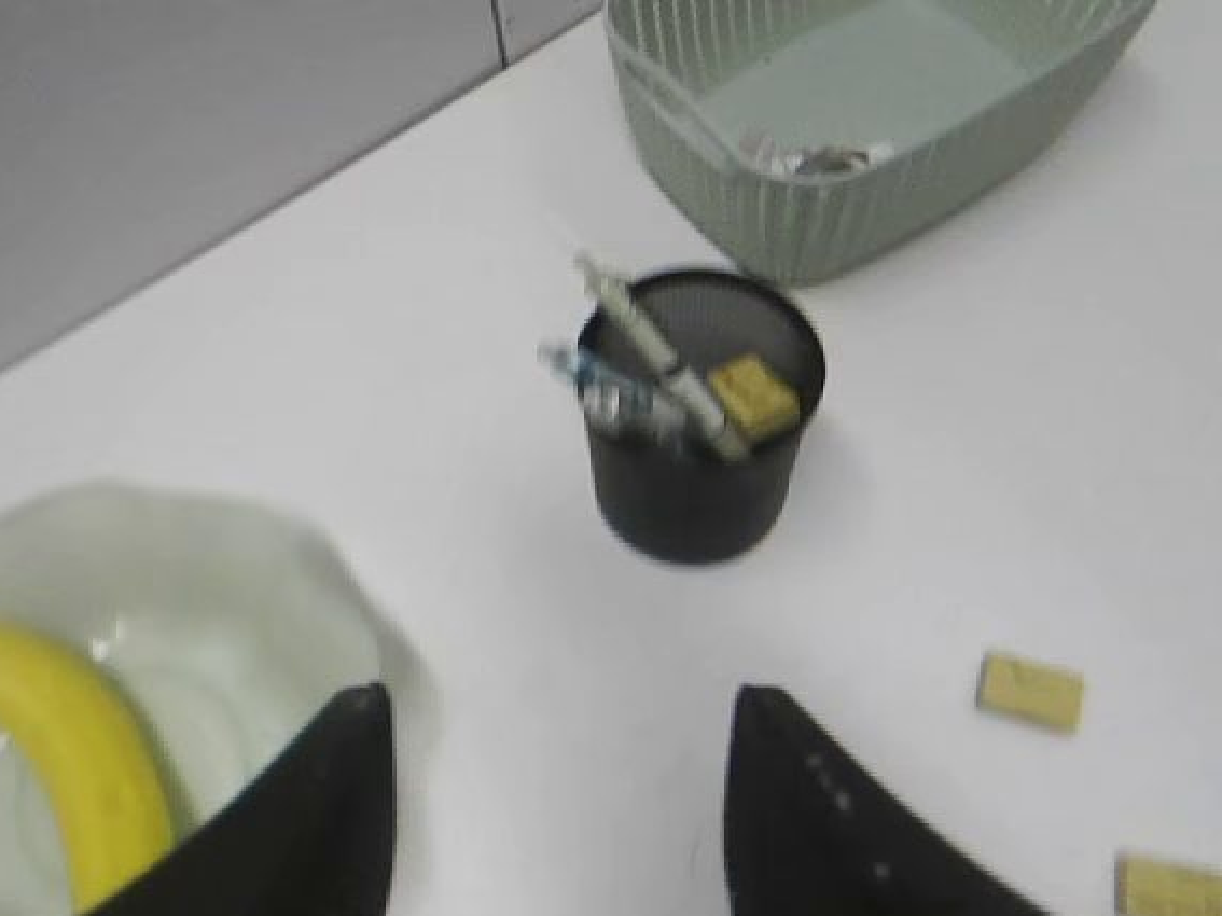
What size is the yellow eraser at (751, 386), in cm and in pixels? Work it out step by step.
True size ≈ 3.0 cm
Endpoints: (736, 360), (777, 431)
Size in pixels = √((777 - 736)² + (431 - 360)²) = 82 px
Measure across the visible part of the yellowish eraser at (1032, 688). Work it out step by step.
True size ≈ 2.1 cm
Endpoints: (1024, 717), (1040, 664)
Size in pixels = √((1040 - 1024)² + (717 - 664)²) = 55 px
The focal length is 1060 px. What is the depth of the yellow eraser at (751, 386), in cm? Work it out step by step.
Distance from the camera = focal length · true size / size in pixels = 1060 · 3.0 / 82 = 38.8 cm
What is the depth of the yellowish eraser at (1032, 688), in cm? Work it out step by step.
Distance from the camera = focal length · true size / size in pixels = 1060 · 2.1 / 55 = 40.5 cm
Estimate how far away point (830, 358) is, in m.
0.460
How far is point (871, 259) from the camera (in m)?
0.479
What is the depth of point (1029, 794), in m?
0.380
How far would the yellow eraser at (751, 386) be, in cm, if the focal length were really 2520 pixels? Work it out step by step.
Distance from the camera = focal length · true size / size in pixels = 2520 · 3.0 / 82 = 92.2 cm
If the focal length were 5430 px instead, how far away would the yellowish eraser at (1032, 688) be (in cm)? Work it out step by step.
Distance from the camera = focal length · true size / size in pixels = 5430 · 2.1 / 55 = 207.3 cm
